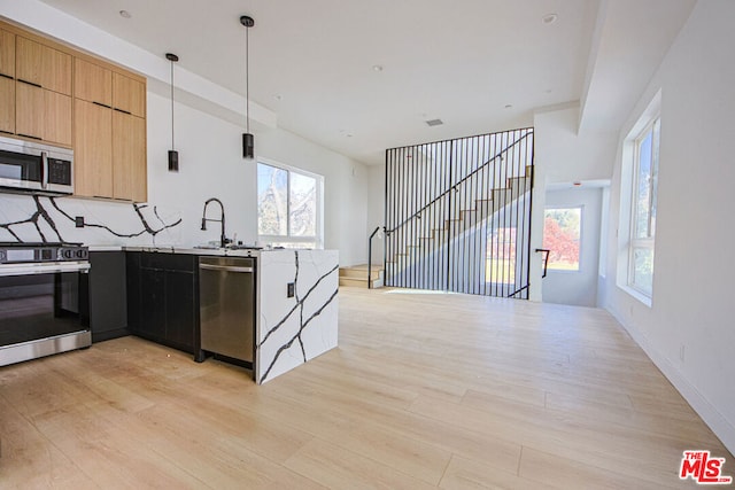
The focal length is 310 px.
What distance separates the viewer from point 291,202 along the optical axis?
250 inches

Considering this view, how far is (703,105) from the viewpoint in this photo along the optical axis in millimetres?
2090

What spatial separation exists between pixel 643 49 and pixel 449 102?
2340mm

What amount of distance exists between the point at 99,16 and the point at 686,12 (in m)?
4.83

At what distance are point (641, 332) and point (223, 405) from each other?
390cm

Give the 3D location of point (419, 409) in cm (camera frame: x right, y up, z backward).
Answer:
(32, -102, -195)

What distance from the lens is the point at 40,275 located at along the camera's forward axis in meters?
2.61

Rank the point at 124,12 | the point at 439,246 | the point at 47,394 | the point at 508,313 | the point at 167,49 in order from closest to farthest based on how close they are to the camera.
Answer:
the point at 47,394 → the point at 124,12 → the point at 167,49 → the point at 508,313 → the point at 439,246

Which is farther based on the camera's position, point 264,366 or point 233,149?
point 233,149

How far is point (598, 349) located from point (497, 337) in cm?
93

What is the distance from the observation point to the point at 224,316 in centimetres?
246

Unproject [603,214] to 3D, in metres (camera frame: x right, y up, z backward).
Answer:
(4.77, 0.63, -6.35)

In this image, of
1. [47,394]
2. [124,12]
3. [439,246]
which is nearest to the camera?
[47,394]

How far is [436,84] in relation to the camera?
13.6 feet

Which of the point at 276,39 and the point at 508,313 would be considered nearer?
the point at 276,39

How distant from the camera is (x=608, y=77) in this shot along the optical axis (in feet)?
10.6

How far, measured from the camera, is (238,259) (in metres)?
2.35

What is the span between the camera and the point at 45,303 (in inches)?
105

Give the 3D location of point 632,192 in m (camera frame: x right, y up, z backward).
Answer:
(3.57, 0.71, -4.24)

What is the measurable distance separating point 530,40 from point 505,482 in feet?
12.5

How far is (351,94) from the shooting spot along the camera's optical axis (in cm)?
450

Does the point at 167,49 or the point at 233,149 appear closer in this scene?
the point at 167,49

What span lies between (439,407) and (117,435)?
5.90ft
